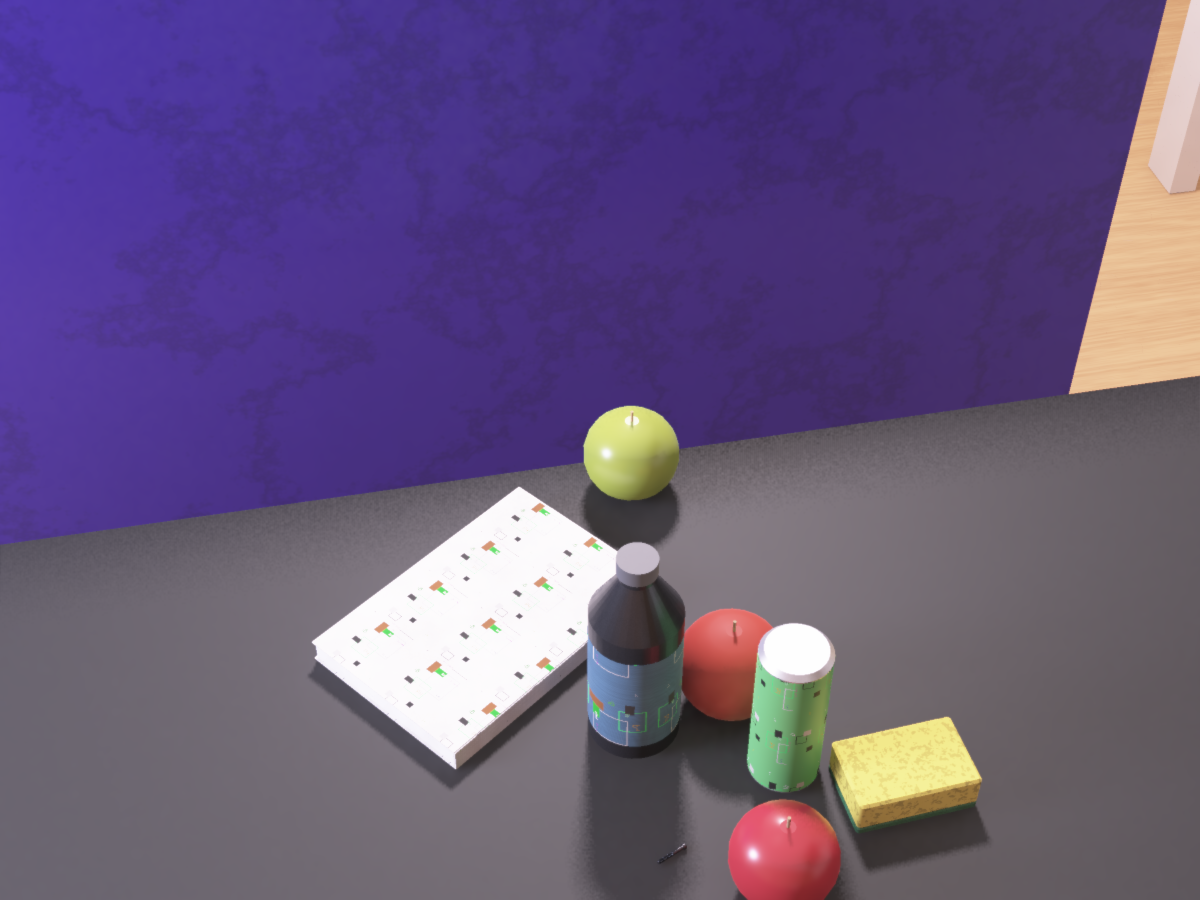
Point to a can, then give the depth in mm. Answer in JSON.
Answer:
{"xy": [790, 707], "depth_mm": 1208}

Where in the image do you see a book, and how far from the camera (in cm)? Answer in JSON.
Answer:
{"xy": [475, 626], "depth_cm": 136.9}

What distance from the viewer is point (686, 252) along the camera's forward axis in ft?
5.785

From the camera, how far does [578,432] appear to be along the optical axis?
74.92 inches

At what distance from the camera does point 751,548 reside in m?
1.457

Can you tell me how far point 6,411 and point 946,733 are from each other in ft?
3.213

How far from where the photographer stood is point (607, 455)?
57.13 inches

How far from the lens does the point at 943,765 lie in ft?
4.130

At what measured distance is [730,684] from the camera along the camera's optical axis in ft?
4.192

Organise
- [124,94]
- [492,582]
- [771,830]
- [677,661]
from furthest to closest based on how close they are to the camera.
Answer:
[124,94] > [492,582] > [677,661] > [771,830]

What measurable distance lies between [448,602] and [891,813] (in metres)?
0.381

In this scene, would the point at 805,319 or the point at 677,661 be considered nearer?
the point at 677,661

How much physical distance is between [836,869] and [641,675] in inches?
7.37

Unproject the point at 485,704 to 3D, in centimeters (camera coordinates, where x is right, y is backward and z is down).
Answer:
(-8.6, -131.4, 19.1)

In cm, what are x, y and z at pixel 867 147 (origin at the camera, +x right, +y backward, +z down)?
(26.2, -172.0, -29.6)

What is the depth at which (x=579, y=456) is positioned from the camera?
1.928m

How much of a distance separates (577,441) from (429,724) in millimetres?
655

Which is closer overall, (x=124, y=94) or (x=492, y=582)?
(x=492, y=582)

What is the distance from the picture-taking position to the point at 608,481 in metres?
1.460
